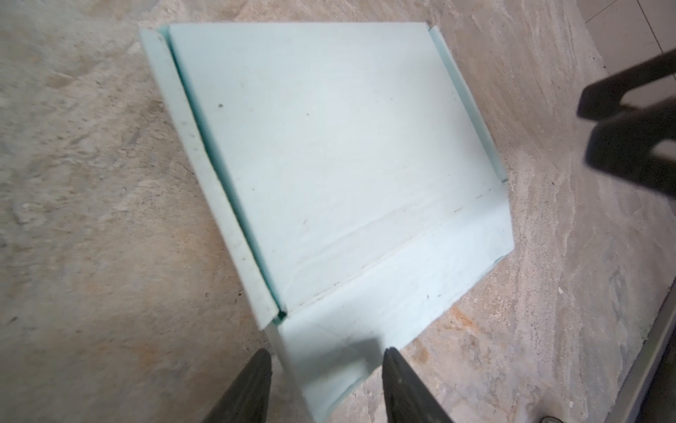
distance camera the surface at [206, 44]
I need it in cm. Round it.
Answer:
9 cm
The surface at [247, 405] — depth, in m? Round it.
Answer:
0.07 m
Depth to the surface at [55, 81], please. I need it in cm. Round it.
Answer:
10 cm
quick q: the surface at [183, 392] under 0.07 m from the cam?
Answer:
No
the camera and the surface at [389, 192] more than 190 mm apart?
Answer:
No
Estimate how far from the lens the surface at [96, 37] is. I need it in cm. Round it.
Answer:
11 cm
